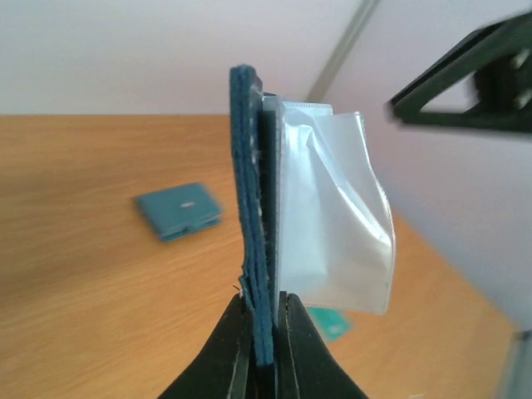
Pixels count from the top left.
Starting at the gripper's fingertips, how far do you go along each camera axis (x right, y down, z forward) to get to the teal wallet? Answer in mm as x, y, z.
[-115, -15, 346]
